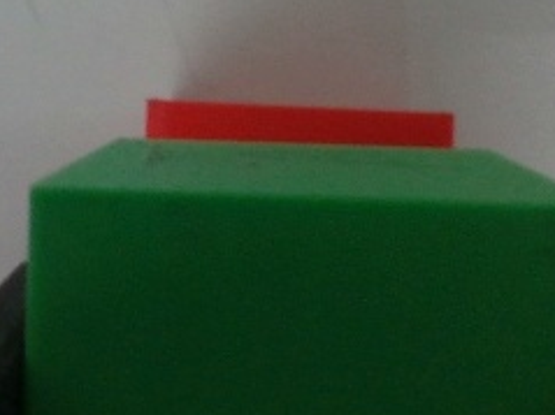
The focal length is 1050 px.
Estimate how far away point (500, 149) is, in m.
0.210
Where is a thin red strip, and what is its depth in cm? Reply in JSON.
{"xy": [300, 124], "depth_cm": 19.7}
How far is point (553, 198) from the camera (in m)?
0.094
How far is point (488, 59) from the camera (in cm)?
21.1
